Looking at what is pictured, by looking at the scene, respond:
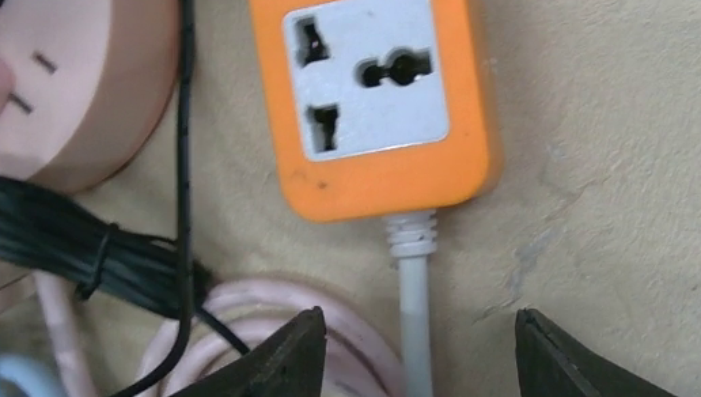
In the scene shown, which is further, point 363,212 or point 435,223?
point 435,223

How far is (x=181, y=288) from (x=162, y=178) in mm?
35

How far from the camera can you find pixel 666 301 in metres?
0.140

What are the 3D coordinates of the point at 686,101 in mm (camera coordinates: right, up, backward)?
(82, 24, -136)

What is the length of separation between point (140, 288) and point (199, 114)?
0.052 metres

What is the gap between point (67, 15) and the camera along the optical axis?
0.512 feet

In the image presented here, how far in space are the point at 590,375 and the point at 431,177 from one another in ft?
0.172

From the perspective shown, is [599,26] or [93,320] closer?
[599,26]

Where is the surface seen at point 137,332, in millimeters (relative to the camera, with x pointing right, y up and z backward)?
(-65, -42, -191)

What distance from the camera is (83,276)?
16.0 centimetres

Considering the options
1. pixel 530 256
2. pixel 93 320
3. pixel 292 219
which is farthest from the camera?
pixel 93 320

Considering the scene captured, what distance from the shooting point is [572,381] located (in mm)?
91

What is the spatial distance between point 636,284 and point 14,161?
163mm

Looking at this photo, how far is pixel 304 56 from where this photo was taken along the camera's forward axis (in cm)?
13.8

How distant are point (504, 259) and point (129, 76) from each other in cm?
10.8

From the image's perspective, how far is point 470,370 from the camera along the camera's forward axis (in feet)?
0.516

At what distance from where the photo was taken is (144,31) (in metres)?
0.161

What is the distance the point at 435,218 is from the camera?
15.8cm

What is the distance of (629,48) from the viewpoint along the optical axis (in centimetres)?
14.0

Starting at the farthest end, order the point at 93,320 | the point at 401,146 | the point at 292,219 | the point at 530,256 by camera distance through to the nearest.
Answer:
the point at 93,320 > the point at 292,219 > the point at 530,256 > the point at 401,146

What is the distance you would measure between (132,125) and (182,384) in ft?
0.250

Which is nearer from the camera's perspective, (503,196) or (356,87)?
(356,87)

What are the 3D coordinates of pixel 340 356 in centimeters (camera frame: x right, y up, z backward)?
(-0.2, -4.5, -16.6)
